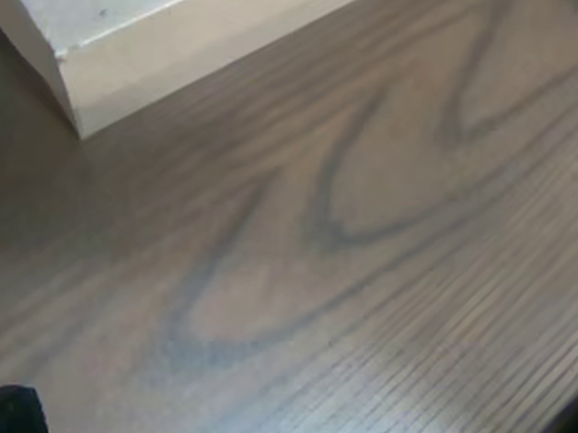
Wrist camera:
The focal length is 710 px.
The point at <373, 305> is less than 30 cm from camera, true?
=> No
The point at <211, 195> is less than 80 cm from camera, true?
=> Yes
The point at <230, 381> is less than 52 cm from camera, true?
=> Yes
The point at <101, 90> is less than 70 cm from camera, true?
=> Yes
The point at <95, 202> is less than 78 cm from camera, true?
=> Yes
